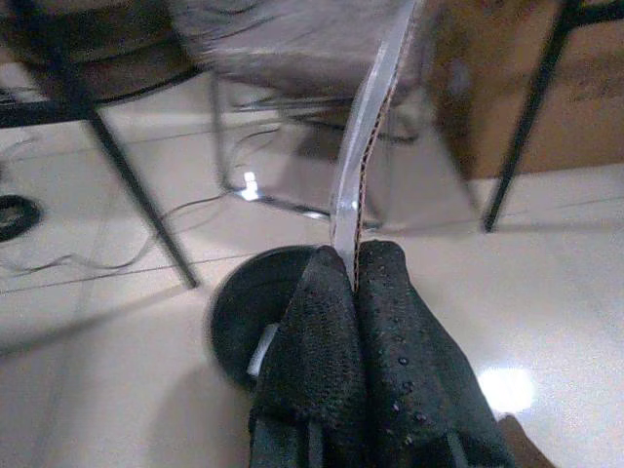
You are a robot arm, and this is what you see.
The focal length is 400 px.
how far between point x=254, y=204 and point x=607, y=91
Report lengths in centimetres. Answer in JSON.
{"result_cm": 85.6}

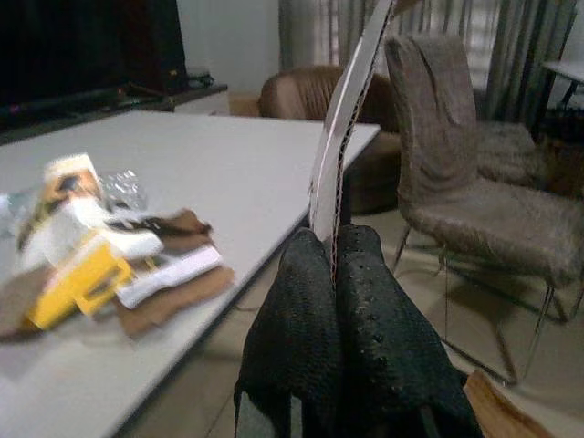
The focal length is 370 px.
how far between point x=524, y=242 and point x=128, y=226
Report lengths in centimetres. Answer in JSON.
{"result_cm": 89.7}

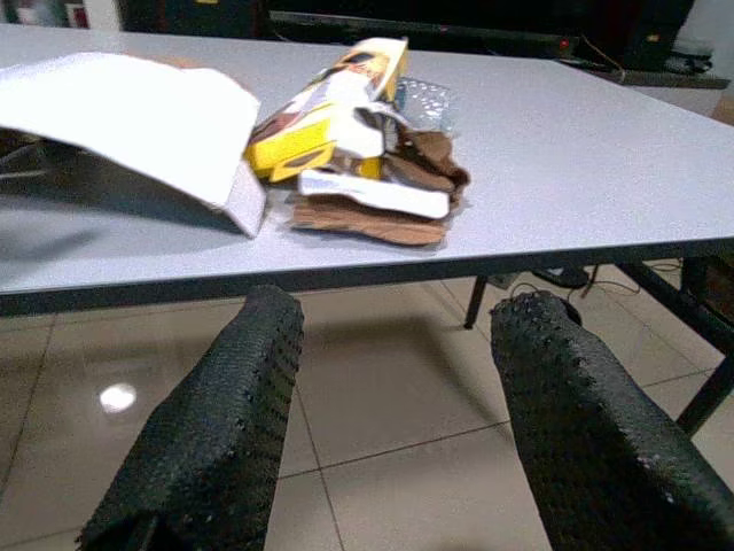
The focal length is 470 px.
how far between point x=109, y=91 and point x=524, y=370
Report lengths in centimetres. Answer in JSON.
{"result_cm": 28.6}

